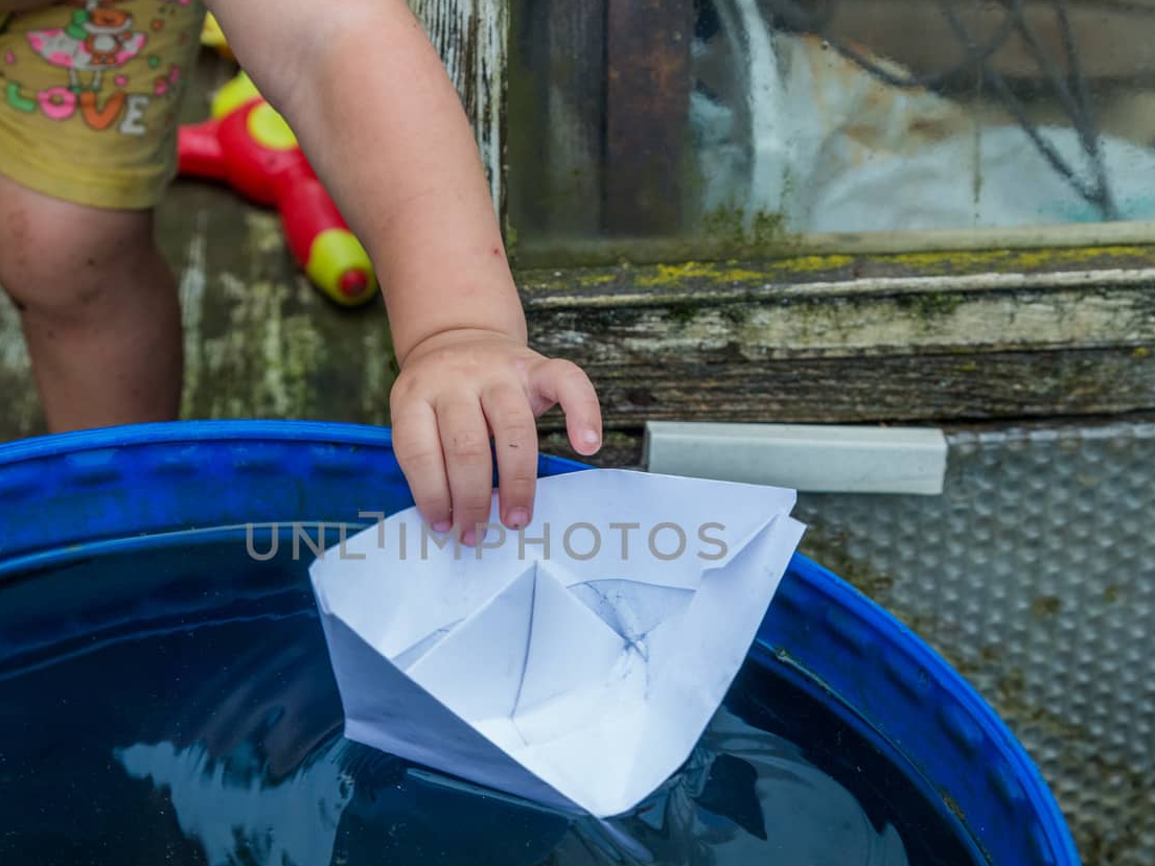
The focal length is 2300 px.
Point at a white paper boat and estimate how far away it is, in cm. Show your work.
Position in the image: (555, 633)
Edges: (338, 683), (783, 572)
Size in pixels = sqrt((783 - 338)^2 + (683 - 572)^2) = 459 px
Physical size ≈ 16.1 cm
Depth = focal length * physical size / size in pixels = 2300 * 16.1 / 459 = 80.7 cm
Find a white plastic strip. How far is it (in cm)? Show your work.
Position in the image: (800, 454)
Edges: (646, 447), (947, 464)
Size in pixels = sqrt((947 - 646)^2 + (464 - 447)^2) = 301 px
Physical size ≈ 12.6 cm
Depth = focal length * physical size / size in pixels = 2300 * 12.6 / 301 = 96.3 cm
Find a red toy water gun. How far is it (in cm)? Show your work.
Position in the image: (279, 187)
Edges: (211, 99), (370, 299)
Size in pixels = sqrt((370 - 211)^2 + (299 - 99)^2) = 256 px
Physical size ≈ 16.1 cm
Depth = focal length * physical size / size in pixels = 2300 * 16.1 / 256 = 144.6 cm
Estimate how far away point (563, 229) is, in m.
0.968
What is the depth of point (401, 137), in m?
0.862
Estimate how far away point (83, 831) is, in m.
0.790
